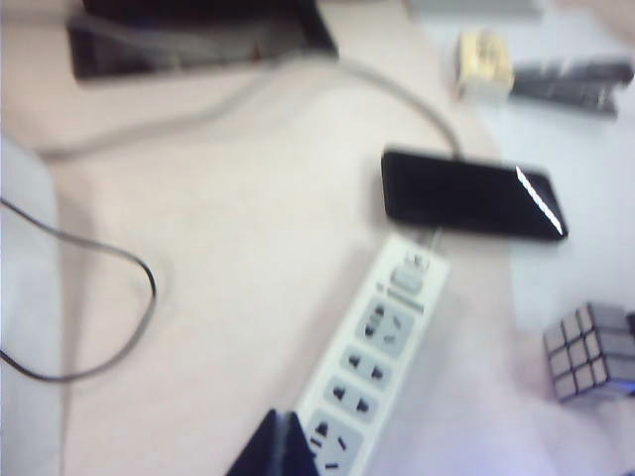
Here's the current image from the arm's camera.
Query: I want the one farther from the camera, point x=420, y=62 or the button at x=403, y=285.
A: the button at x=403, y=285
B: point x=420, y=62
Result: B: point x=420, y=62
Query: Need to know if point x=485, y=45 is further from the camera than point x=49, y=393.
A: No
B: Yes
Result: B: Yes
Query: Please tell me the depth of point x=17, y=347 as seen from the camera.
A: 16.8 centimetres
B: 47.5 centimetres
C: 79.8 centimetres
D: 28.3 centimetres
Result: D: 28.3 centimetres
